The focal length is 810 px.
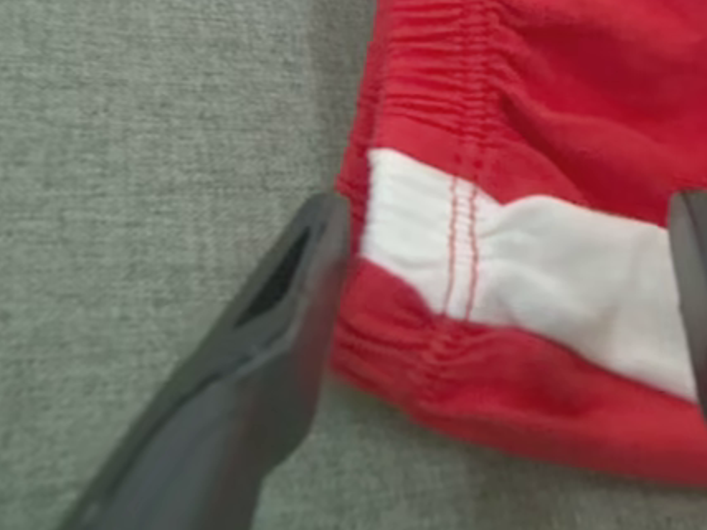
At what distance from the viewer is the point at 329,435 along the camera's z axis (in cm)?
12.0

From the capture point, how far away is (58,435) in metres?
0.113

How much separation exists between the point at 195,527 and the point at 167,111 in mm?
88

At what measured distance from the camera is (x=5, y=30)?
14.5 cm

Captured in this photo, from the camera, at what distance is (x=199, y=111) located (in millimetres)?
144

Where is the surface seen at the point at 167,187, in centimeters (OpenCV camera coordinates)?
(-2.9, -1.3, 13.4)

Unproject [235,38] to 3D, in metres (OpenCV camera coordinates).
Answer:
(-0.023, -0.043, 0.156)

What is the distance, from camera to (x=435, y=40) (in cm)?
12.7

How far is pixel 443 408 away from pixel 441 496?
0.040ft

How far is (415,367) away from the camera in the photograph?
11.5 cm

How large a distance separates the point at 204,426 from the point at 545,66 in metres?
0.084

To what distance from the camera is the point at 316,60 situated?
15.7 centimetres

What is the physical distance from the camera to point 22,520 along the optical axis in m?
0.108

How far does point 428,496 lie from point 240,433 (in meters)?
0.050

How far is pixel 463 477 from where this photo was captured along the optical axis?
0.401 feet

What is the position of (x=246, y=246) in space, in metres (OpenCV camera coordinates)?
(-0.016, -0.003, 0.132)
